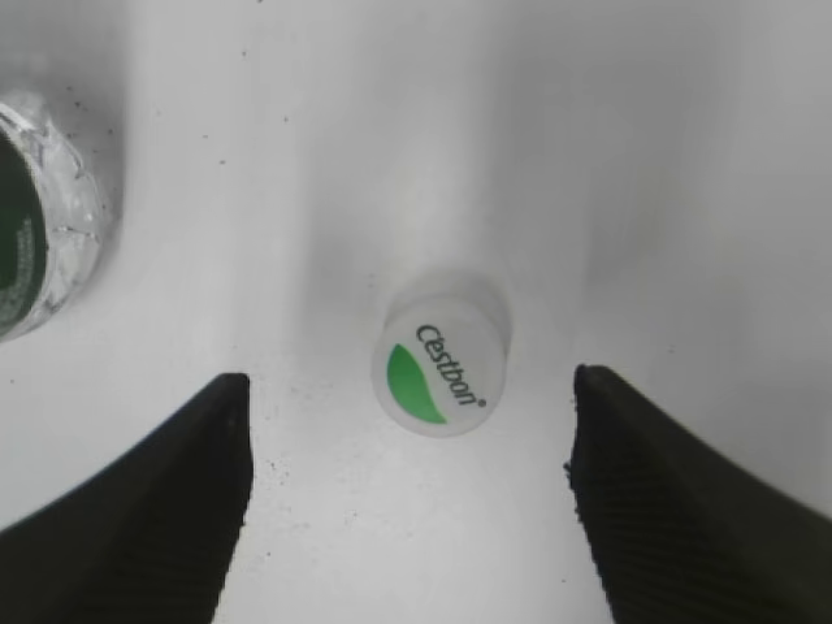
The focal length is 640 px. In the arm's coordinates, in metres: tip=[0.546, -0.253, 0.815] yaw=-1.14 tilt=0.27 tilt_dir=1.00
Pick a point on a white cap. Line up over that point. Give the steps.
White cap: at (440, 354)
Where the gripper would land: (426, 379)
Offset right in the picture ≈ 0.003 m
Offset up in the picture ≈ 0.006 m
Picture right, in the arm's axes = (cos(yaw), sin(yaw)) = (cos(-1.14), sin(-1.14)) = (0.418, -0.909)
Picture up, in the arm's axes = (-sin(yaw), cos(yaw)) = (0.909, 0.418)
Move = offset right × picture right + offset up × picture up = 0.003 × (0.418, -0.909) + 0.006 × (0.909, 0.418) = (0.007, 0.000) m
Goal = tip + move = (0.546, -0.253) + (0.007, 0.000) = (0.553, -0.253) m
Length of the move = √(0.007² + 0.000²) = 0.007 m
Lined up already (within 0.02 m)? 0.007 < 0.02, so yes
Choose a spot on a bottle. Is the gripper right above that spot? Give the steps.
Bottle: at (53, 204)
Where the gripper would land: (426, 379)
Offset right in the picture ≈ -0.079 m
Offset up in the picture ≈ 0.039 m
Picture right, in the arm's axes = (cos(yaw), sin(yaw)) = (cos(-1.14), sin(-1.14)) = (0.418, -0.909)
Picture up, in the arm's axes = (-sin(yaw), cos(yaw)) = (0.909, 0.418)
Move = offset right × picture right + offset up × picture up = -0.079 × (0.418, -0.909) + 0.039 × (0.909, 0.418) = (0.002, 0.088) m
Goal = tip + move = (0.546, -0.253) + (0.002, 0.088) = (0.548, -0.165) m
Length of the move = √(0.002² + 0.088²) = 0.088 m
Lined up (within 0.02 m)? 0.088 ≥ 0.02, so no
